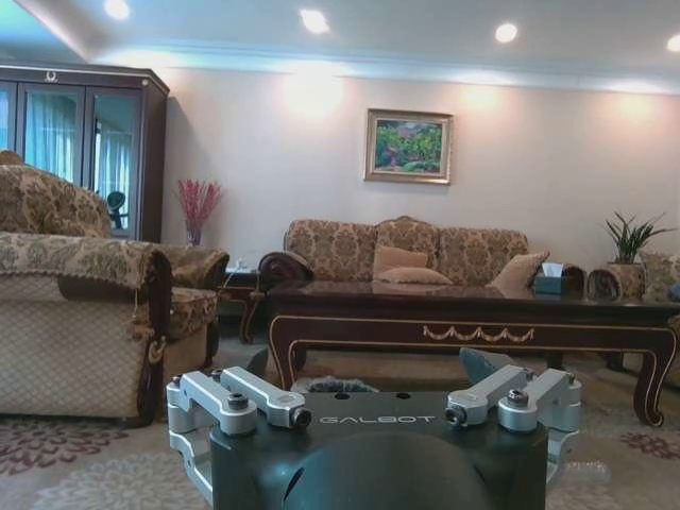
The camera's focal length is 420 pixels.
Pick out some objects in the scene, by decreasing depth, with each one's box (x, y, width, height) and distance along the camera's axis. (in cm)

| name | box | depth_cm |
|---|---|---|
| framed painting | [364, 108, 89, 77] | 381.6 |
| green potted plant | [606, 211, 68, 88] | 376.3 |
| pink flower vase | [186, 224, 16, 22] | 357.4 |
| patterned sofa | [259, 217, 269, 70] | 346.5 |
| beige cushion | [373, 245, 55, 34] | 340.6 |
| dark wooden cabinet | [0, 64, 169, 178] | 334.6 |
| beige cushion | [490, 251, 59, 39] | 312.0 |
| wooden side table | [219, 269, 46, 75] | 294.5 |
| beige cushion | [375, 267, 77, 18] | 293.2 |
| blue tissue box | [534, 275, 31, 19] | 207.9 |
| dark wooden coffee table | [268, 282, 412, 144] | 164.5 |
| patterned sofa | [0, 160, 228, 265] | 146.7 |

